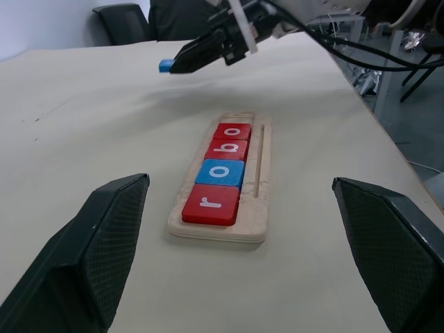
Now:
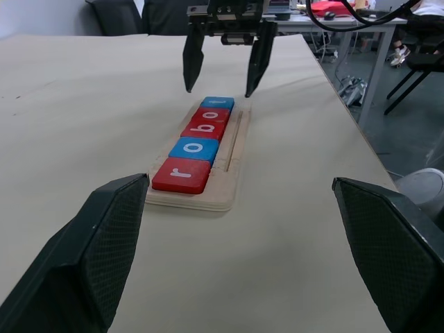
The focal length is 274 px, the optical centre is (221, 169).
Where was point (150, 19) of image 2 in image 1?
[157, 23]
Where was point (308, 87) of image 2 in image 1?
[327, 90]
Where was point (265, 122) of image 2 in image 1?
[287, 133]
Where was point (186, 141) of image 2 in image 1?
[211, 165]
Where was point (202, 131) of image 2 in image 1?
[226, 151]
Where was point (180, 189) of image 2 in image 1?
[211, 221]
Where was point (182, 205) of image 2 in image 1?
[214, 237]
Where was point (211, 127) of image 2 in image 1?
[235, 147]
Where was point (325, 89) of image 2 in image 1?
[346, 91]
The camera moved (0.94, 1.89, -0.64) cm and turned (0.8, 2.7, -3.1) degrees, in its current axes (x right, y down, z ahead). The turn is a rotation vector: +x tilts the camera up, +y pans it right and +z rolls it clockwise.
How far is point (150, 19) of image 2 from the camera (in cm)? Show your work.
In image 1: (157, 23)
Lens distortion: small
Corrected for the turn = (157, 23) rotated by (-0.8, -2.7, 3.1) degrees = (152, 23)
Parallax in y = 23 − 19 = 4 px, too small to triangulate
Estimated depth ≈ 113.1 cm
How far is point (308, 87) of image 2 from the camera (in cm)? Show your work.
In image 1: (327, 90)
Lens distortion: small
Corrected for the turn = (327, 90) rotated by (-0.8, -2.7, 3.1) degrees = (316, 101)
Parallax in y = 101 − 87 = 14 px
Pixels from centre = 101 − 169 = -68 px
Depth = (focal length × move down − pixels from centre × move ahead) ÷ parallax = (274 × 1.89 − (-68) × (-0.64)) ÷ 14 = (517.86 − 43.52) ÷ 14 = 474.34 ÷ 14 = 33.9 cm
